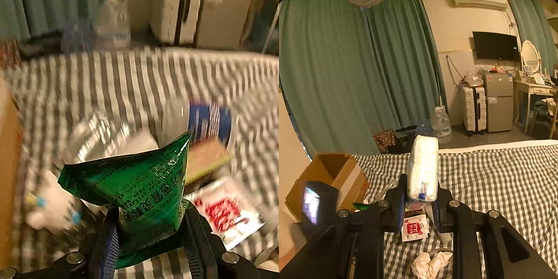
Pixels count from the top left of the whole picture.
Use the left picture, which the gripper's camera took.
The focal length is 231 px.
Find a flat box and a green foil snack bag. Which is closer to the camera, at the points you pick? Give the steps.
Flat box: at (206, 157), depth ~ 20.9 cm
Green foil snack bag: at (139, 191), depth ~ 9.5 cm
Depths: 9.5 < 20.9
Answer: green foil snack bag
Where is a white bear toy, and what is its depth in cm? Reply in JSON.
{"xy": [50, 206], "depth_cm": 18.8}
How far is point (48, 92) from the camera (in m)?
0.316
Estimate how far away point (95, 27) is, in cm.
123.1
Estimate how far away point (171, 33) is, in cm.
143.0
